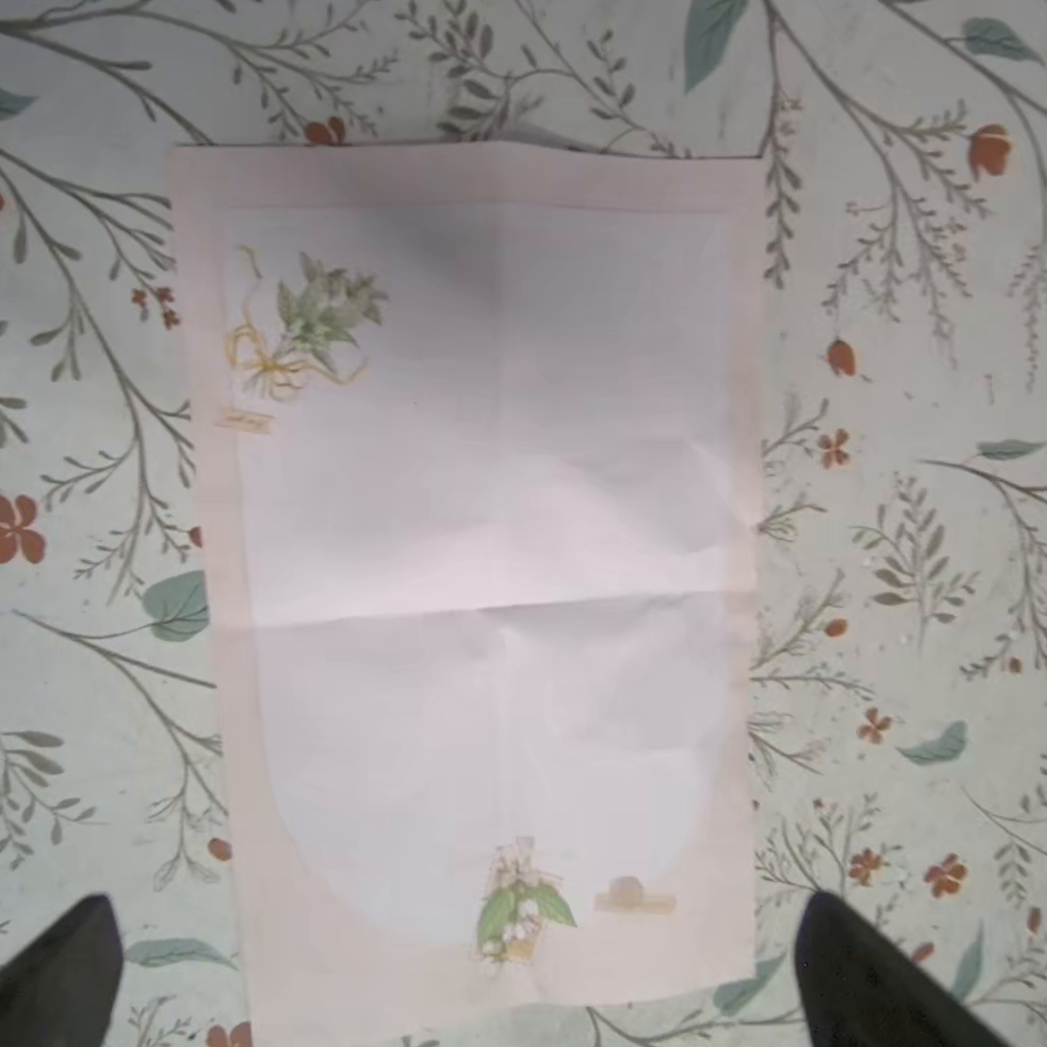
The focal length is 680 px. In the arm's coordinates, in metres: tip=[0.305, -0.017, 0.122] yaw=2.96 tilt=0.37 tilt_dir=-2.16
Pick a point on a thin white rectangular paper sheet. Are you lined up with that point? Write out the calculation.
Thin white rectangular paper sheet: at (472, 326)
Spot straight below the gripper: (391, 675)
Gap right in the picture ≈ 0.024 m
Gap up in the picture ≈ 0.095 m
Picture right, in the arm's axes = (cos(yaw), sin(yaw)) = (cos(2.96), sin(2.96)) = (-0.984, 0.181)
Picture up, in the arm's axes = (-sin(yaw), cos(yaw)) = (-0.181, -0.984)
Move = gap right × picture right + gap up × picture up = 0.024 × (-0.984, 0.181) + 0.095 × (-0.181, -0.984) = (-0.041, -0.089) m
Goal = tip + move = (0.305, -0.017) + (-0.041, -0.089) = (0.264, -0.106) m
Length of the move = √((-0.041)² + (-0.089)²) = 0.098 m
Lined up (within 0.02 m)? 0.098 ≥ 0.02, so no
